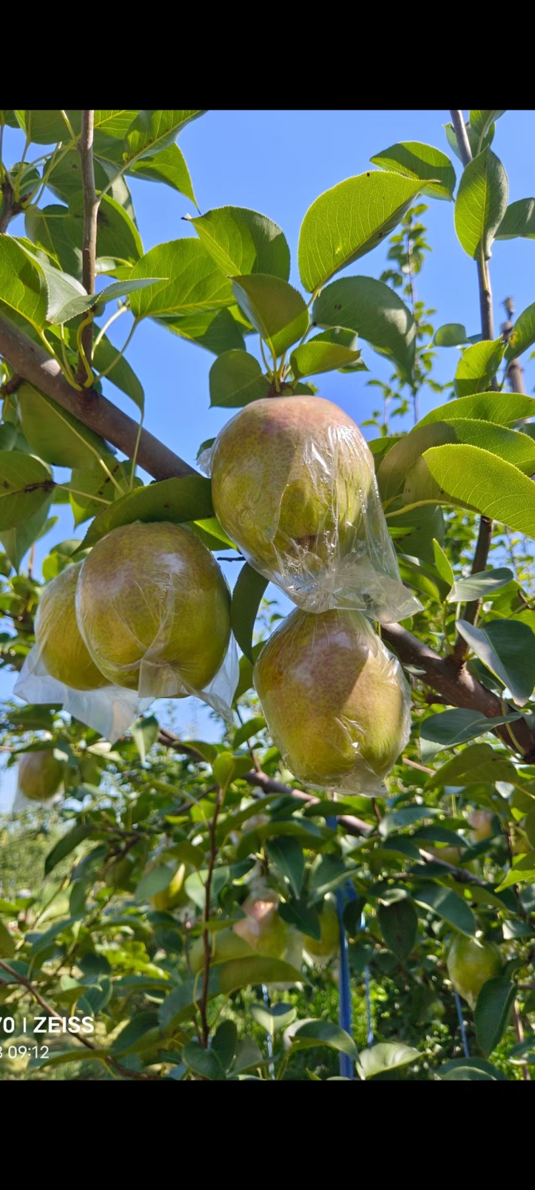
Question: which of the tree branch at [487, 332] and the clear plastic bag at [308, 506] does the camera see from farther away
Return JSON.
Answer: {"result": "tree branch"}

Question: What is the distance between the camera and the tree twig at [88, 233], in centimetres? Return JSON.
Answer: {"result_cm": 51.4}

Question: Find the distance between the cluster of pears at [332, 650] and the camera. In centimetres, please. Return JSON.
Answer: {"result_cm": 50.8}

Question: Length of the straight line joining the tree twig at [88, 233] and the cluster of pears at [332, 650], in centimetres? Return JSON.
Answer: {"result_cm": 24.9}

